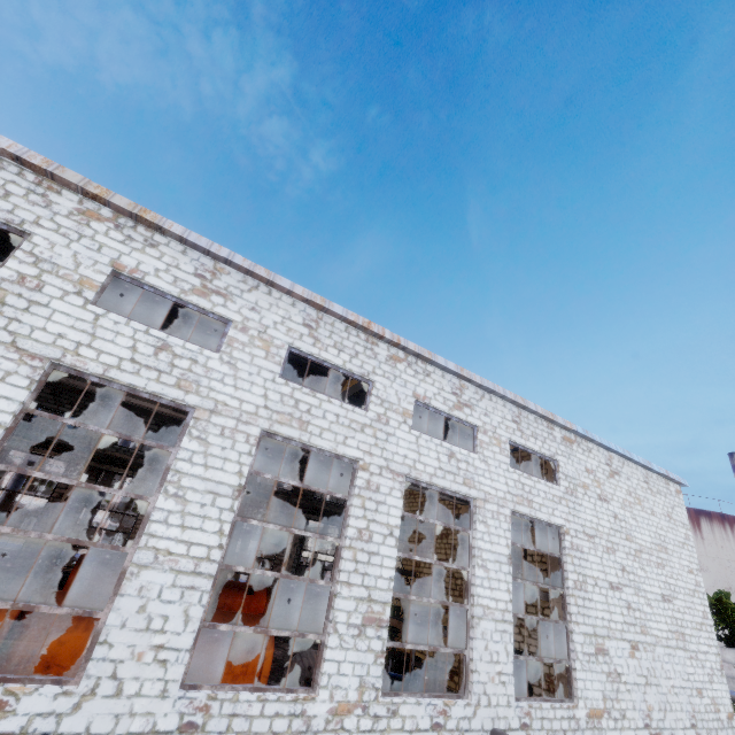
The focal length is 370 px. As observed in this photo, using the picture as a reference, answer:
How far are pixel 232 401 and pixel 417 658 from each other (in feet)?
52.8

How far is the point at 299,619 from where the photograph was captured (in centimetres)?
2034

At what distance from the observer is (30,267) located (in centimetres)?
786

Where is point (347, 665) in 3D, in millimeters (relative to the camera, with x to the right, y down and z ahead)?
(-459, 6804, 8391)

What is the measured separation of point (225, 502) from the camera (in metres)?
8.24

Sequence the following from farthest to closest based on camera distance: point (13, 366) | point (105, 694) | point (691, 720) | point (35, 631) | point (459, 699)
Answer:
point (691, 720)
point (459, 699)
point (35, 631)
point (13, 366)
point (105, 694)

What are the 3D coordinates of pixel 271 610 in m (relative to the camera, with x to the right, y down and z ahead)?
(-6.25, 15.82, 23.94)

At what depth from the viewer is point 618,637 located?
13.3m

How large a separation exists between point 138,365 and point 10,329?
2287 mm

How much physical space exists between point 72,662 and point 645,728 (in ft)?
57.5

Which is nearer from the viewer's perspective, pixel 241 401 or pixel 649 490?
pixel 241 401

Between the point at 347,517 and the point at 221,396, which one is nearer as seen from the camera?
the point at 221,396

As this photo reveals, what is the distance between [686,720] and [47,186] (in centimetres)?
2643

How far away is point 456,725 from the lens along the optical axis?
9.20 metres

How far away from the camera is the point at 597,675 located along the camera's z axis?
1216 centimetres

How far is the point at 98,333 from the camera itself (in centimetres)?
808

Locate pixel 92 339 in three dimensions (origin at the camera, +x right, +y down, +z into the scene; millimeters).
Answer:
(-5979, -612, 7988)

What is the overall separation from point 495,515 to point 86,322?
41.7 ft

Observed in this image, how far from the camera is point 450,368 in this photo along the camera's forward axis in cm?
1316

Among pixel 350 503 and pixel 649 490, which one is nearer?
pixel 350 503

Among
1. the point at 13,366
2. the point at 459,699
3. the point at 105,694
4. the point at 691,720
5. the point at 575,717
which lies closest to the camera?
the point at 105,694

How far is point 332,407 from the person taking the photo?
10.5m

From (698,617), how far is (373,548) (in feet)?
56.8
